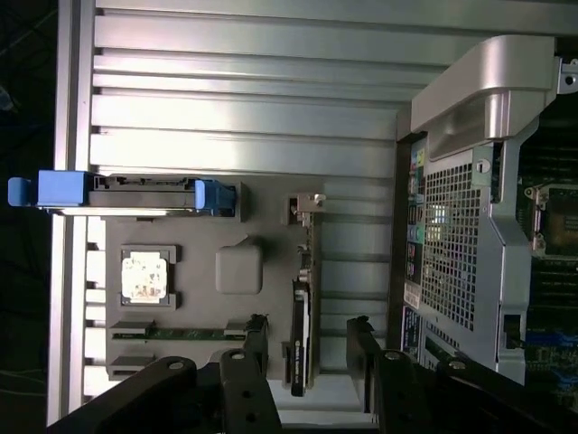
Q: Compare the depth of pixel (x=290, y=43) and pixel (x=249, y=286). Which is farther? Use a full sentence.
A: Seen from the camera, of pixel (x=290, y=43) and pixel (x=249, y=286) the further one is pixel (x=290, y=43).
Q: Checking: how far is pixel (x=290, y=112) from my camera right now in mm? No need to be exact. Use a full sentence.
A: Relative to the camera, pixel (x=290, y=112) sits at a depth of 363 mm.
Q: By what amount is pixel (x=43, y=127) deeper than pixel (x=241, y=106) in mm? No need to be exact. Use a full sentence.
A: The additional distance from the camera to pixel (x=43, y=127), beyond pixel (x=241, y=106), is 831 mm.
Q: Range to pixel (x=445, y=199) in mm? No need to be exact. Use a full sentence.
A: The camera sees pixel (x=445, y=199) at a depth of 273 mm.
